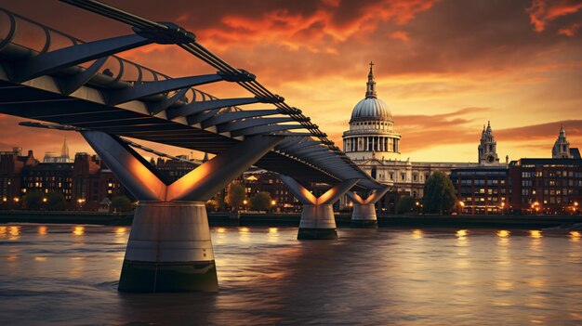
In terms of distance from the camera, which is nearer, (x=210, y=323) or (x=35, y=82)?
(x=35, y=82)

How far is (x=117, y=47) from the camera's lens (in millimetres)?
20500

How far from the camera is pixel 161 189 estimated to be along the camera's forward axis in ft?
120

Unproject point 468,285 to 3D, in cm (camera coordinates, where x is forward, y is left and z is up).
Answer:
(4553, -1035, -717)

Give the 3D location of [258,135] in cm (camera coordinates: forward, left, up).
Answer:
(4106, 169, 147)

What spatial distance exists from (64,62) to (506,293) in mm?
28265

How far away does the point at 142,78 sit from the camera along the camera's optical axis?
89.5 ft

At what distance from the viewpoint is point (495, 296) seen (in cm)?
3991

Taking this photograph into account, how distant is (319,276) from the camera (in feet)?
166

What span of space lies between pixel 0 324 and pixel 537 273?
122ft

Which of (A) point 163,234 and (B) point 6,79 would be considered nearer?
(B) point 6,79

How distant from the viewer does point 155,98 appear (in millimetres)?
29672

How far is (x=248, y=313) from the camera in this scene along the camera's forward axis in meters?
32.2

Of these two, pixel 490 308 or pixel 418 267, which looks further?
pixel 418 267

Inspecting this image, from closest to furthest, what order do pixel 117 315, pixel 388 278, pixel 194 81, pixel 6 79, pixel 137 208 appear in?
pixel 6 79 → pixel 194 81 → pixel 117 315 → pixel 137 208 → pixel 388 278

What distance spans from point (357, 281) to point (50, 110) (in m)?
24.7

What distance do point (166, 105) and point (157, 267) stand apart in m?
9.63

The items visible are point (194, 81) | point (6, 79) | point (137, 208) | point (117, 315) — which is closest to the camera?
point (6, 79)

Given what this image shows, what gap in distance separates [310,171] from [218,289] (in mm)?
35344

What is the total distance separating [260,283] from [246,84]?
1936 centimetres

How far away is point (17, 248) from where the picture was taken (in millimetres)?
75500

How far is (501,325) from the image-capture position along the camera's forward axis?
100 ft

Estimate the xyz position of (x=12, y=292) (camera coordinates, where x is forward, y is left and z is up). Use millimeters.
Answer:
(39844, 14239, -6608)
